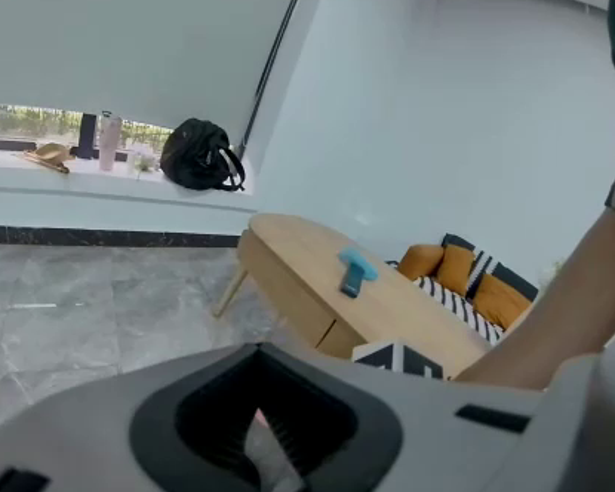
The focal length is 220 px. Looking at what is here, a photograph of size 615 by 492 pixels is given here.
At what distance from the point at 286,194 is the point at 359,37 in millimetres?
1182

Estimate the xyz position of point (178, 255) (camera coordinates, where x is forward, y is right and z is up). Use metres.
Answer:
(1.066, -0.683, -0.058)

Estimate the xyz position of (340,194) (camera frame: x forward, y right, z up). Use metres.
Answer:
(1.848, 0.275, 0.417)

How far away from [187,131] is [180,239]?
1.934ft

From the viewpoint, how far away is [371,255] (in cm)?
90.5

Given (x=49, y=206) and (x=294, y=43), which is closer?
(x=49, y=206)

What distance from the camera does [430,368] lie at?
0.512 ft

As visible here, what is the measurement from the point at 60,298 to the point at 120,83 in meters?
1.001

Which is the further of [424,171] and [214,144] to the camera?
[424,171]

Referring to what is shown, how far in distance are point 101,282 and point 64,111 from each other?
2.822 feet

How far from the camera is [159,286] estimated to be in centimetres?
81.5

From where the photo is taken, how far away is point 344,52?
1162 millimetres

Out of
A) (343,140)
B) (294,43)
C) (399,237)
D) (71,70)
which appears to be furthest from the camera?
(399,237)

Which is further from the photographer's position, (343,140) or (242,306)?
(343,140)

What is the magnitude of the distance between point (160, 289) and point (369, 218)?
1619 millimetres

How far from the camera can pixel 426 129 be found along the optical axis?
1552 mm

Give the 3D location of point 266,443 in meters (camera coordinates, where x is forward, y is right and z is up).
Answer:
(0.521, -0.087, -0.570)

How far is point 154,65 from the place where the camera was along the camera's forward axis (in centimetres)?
72.8

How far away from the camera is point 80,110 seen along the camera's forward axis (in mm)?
589

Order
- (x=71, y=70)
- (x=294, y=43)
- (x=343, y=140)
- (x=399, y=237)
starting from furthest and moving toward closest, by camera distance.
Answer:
(x=399, y=237) → (x=343, y=140) → (x=294, y=43) → (x=71, y=70)

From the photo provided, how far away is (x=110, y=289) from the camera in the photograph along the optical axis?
25.84 inches

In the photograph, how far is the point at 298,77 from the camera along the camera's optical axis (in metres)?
1.069

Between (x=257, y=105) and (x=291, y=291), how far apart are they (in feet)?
3.990
